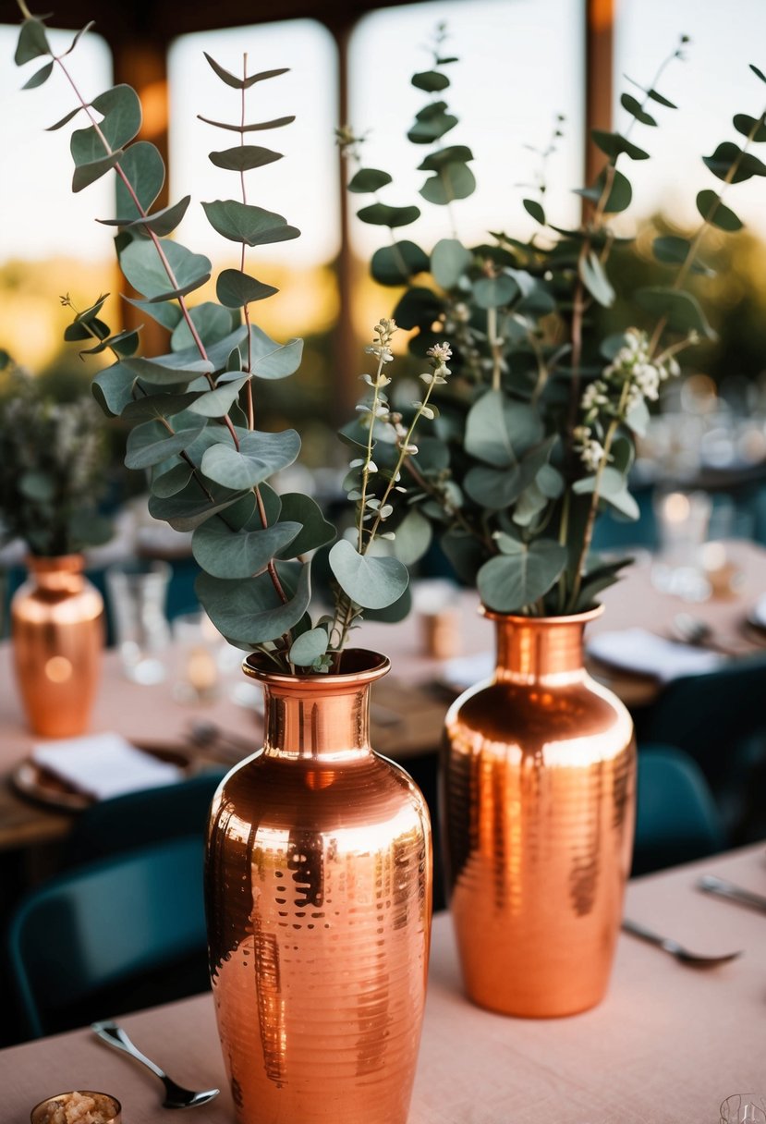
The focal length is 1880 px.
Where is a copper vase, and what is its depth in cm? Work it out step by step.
Position in the image: (537, 822)
Endpoints: (537, 1014), (541, 619)
Size in the image = sqrt((541 - 537)^2 + (1014 - 619)^2) = 395 px
True size ≈ 26.2 cm
Distance = focal length * true size / size in the image = 1880 * 26.2 / 395 = 124.7 cm
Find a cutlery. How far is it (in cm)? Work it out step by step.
Position in the image: (170, 1085)
Endpoints: (91, 1023), (206, 1104)
Size in the image = sqrt((206 - 91)^2 + (1104 - 1023)^2) = 141 px
True size ≈ 8.7 cm
Distance = focal length * true size / size in the image = 1880 * 8.7 / 141 = 116.0 cm
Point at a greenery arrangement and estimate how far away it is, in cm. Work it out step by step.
Position in the image: (223, 400)
Endpoints: (20, 0), (339, 665)
Size in the image = sqrt((339 - 20)^2 + (665 - 0)^2) = 738 px
True size ≈ 41.2 cm
Distance = focal length * true size / size in the image = 1880 * 41.2 / 738 = 105.0 cm
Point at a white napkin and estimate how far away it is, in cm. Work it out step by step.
Position in the image: (103, 764)
Endpoints: (31, 754), (181, 775)
Size in the image = sqrt((181 - 31)^2 + (775 - 754)^2) = 151 px
True size ≈ 15.0 cm
Distance = focal length * true size / size in the image = 1880 * 15.0 / 151 = 186.8 cm
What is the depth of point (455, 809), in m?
1.265
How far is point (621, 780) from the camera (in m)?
1.243
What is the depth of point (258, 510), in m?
1.072
